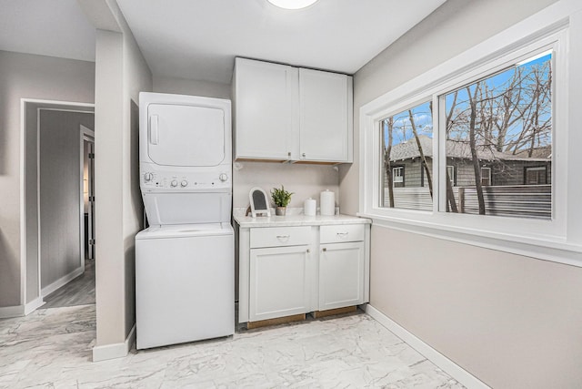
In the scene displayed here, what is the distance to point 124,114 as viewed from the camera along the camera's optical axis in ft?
6.40

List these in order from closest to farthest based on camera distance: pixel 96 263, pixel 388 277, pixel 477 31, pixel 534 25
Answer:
1. pixel 534 25
2. pixel 477 31
3. pixel 96 263
4. pixel 388 277

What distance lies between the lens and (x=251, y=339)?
217 centimetres

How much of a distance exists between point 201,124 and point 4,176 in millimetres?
1879

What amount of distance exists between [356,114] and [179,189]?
1.77 metres

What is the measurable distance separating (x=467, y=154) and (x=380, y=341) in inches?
57.1

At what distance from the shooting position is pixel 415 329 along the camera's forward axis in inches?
80.8

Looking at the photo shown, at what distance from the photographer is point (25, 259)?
103 inches

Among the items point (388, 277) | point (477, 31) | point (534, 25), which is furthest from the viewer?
point (388, 277)

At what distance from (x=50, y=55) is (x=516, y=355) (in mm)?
4038

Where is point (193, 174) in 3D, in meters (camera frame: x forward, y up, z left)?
(2.25, 0.16, 0.76)

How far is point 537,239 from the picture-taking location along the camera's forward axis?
1289 millimetres

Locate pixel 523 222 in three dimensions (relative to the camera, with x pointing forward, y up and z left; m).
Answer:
(1.41, -0.14, -1.14)

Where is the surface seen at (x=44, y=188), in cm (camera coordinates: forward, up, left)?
(308, 7, 265)

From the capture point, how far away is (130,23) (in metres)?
2.00

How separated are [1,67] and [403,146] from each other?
3546mm

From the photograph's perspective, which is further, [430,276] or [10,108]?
[10,108]

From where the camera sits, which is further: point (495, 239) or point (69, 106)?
point (69, 106)

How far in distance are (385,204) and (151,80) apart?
255cm

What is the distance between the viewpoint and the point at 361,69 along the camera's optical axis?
2721mm

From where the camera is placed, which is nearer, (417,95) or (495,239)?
(495,239)

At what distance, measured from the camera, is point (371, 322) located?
8.00 ft

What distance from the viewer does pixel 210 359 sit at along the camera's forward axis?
191 cm
